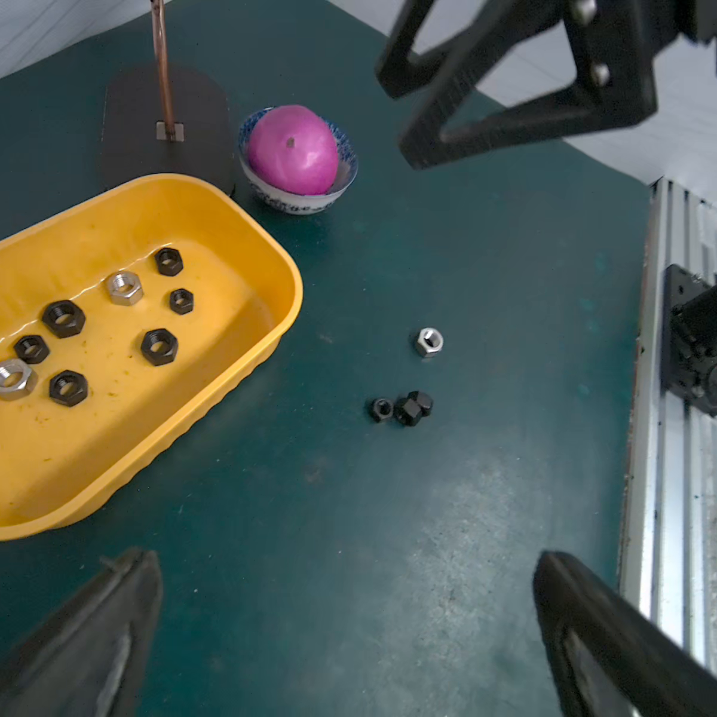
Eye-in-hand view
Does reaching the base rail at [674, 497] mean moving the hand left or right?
right
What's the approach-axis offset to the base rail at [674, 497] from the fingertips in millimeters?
214 millimeters
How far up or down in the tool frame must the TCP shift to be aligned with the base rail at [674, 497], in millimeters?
down 200 millimeters
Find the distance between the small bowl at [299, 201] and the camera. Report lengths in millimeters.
361 millimeters
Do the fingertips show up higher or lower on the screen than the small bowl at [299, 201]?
lower
